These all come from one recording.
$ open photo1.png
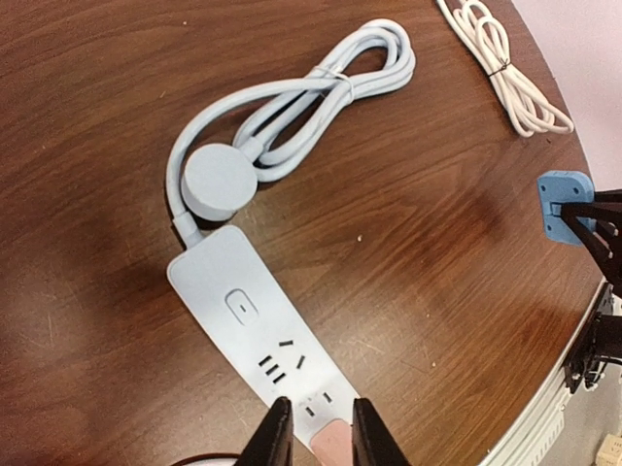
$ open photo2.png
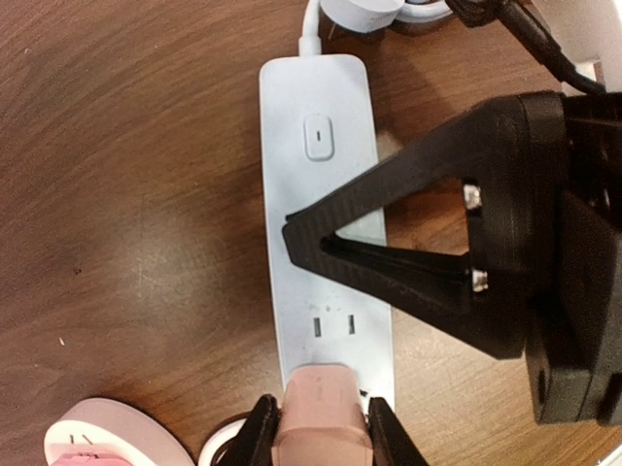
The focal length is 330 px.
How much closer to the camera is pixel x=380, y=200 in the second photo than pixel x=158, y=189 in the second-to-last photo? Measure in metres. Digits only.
0.084

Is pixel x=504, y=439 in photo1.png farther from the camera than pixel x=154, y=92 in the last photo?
yes

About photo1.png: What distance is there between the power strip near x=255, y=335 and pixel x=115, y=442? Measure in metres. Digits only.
0.116

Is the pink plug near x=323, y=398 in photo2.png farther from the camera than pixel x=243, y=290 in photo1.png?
no

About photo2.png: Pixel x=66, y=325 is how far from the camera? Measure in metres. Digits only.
0.150

